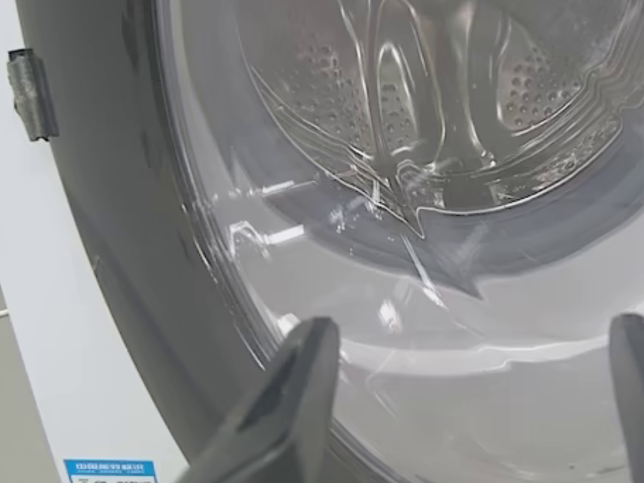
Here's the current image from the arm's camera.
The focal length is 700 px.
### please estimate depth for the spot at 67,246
Around 48.9 cm

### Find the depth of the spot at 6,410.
Around 87.5 cm

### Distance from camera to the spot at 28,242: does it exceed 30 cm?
Yep

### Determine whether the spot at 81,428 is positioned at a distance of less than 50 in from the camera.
Yep

